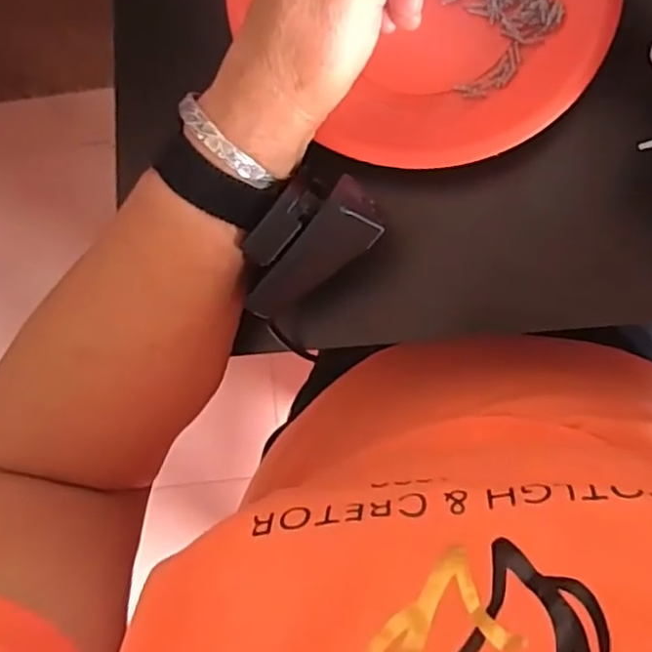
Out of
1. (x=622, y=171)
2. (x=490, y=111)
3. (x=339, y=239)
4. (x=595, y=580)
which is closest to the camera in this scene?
(x=595, y=580)

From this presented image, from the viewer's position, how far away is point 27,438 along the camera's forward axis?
0.300m

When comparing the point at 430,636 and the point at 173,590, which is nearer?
the point at 430,636

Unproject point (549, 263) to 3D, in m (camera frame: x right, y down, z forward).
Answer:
(0.137, -0.039, 0.378)

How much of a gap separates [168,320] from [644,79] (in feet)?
0.901

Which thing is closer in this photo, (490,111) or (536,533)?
(536,533)

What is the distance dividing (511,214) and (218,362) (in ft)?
0.613

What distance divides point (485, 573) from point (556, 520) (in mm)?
33

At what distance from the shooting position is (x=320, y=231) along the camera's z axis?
271mm

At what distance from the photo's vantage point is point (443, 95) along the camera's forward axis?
1.065 feet

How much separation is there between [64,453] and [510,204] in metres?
0.262

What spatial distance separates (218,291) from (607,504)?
181 mm

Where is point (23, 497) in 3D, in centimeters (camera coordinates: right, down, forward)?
(-12.6, 7.0, 30.6)

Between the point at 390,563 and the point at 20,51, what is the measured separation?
1351 millimetres

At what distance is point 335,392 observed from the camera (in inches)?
17.32

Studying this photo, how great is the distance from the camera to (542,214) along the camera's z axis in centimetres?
36.8

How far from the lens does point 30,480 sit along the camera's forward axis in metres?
0.308

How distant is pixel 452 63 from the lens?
12.77 inches

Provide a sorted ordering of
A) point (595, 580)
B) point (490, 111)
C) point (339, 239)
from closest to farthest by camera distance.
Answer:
1. point (595, 580)
2. point (339, 239)
3. point (490, 111)

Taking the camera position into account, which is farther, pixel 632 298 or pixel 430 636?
pixel 632 298

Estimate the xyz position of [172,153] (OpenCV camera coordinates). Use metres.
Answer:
(-0.061, -0.071, 0.266)

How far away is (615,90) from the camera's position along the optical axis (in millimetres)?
328

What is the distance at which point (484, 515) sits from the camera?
245 mm
